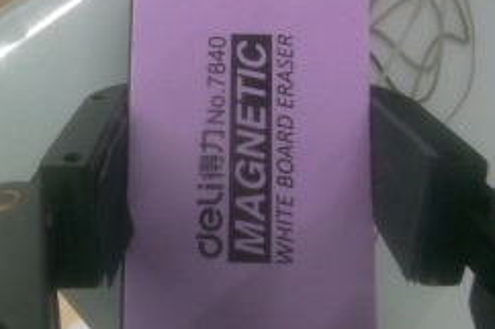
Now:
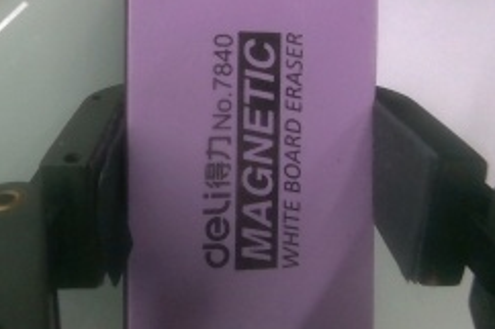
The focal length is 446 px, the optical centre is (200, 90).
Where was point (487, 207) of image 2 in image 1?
on the gripper
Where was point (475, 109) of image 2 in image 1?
out of view
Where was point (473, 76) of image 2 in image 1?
out of view
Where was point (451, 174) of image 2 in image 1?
on the gripper
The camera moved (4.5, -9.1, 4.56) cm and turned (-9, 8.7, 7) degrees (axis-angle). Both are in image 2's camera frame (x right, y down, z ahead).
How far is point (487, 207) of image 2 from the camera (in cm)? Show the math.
Same point in image 1: it moves with the camera, so can't triangulate
Estimated depth ~ 6.7 cm
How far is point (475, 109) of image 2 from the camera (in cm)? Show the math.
Same point in image 1: out of view, so can't triangulate
Estimated depth ~ 33.8 cm
